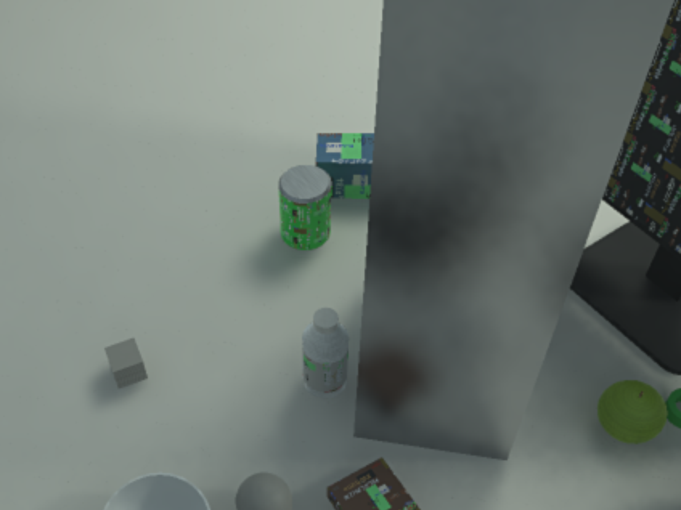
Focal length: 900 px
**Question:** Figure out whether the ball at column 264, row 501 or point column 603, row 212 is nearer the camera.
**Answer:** the ball at column 264, row 501

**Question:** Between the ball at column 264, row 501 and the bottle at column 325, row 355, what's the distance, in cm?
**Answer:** about 19.1 cm

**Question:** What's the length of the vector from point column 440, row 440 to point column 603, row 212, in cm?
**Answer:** about 47.5 cm

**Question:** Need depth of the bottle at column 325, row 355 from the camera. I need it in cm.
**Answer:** about 109.4 cm

